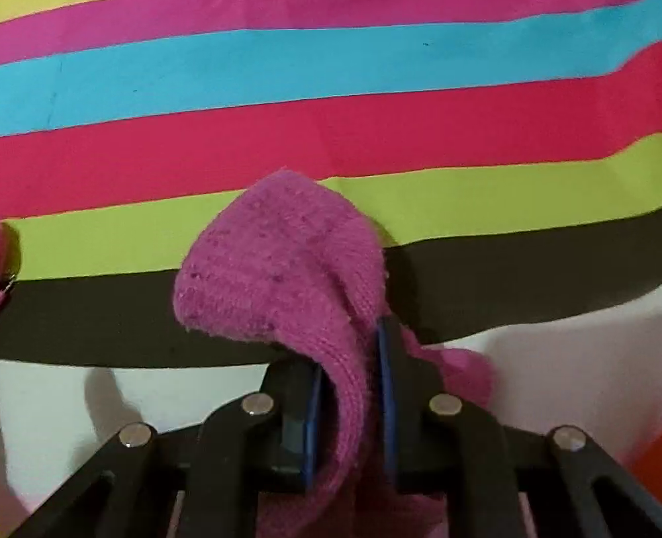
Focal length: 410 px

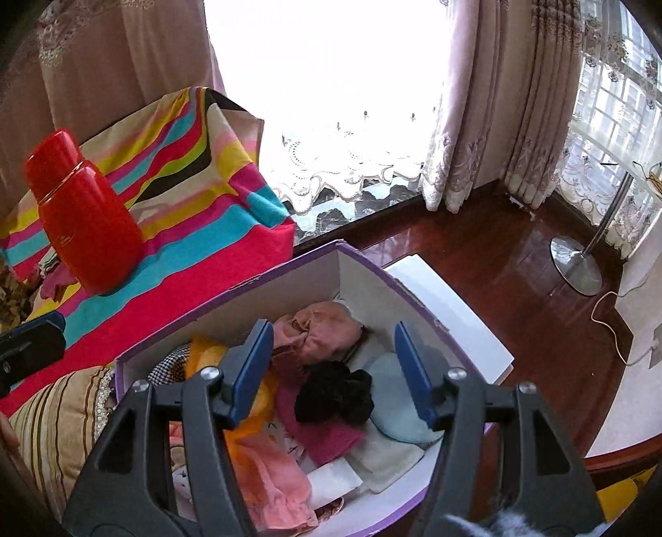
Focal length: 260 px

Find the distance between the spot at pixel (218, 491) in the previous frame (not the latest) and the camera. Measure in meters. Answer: 0.057
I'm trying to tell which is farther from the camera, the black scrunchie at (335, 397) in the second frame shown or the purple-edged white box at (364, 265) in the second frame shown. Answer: purple-edged white box
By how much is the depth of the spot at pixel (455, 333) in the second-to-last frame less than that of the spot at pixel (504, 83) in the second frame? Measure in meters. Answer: 0.582
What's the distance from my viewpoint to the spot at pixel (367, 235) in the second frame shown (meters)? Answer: 1.185
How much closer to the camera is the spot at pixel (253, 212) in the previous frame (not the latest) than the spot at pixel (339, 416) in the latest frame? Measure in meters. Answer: 0.088
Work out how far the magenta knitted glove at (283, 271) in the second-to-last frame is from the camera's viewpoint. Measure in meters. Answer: 0.102
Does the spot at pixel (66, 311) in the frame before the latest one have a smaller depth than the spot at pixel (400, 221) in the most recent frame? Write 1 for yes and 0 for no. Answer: 1
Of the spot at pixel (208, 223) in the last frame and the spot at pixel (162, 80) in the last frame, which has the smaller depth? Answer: spot at pixel (208, 223) in the last frame
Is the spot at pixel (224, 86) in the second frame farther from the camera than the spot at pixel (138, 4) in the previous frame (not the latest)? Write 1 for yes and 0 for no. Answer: 1
